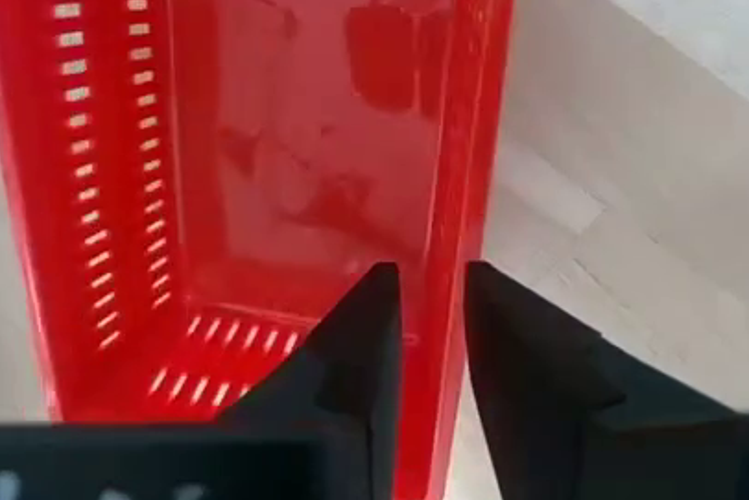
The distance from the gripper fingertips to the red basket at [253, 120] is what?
10.3 cm

